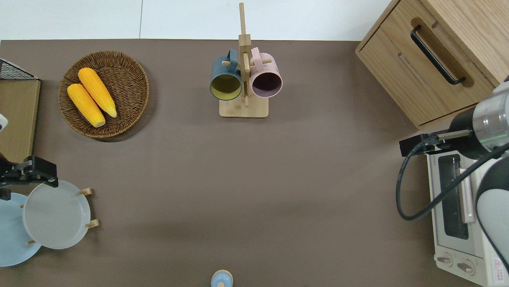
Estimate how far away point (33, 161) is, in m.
0.470
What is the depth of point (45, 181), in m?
0.516
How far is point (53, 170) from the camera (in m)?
0.515
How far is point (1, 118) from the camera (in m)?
0.405
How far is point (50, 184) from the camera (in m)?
0.534
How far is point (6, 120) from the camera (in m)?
0.414
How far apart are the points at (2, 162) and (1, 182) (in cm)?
4.3
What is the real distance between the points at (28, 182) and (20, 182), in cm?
1.3
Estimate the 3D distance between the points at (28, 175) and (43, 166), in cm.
3.5
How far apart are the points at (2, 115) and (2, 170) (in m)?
0.094
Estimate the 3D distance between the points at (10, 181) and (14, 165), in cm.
2.9
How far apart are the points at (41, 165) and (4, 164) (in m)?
0.052
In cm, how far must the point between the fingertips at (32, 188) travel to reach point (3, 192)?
4.4
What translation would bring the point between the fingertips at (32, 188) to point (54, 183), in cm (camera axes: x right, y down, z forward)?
5.0, -1.2, -0.6
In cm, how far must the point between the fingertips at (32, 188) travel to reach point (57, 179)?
5.4
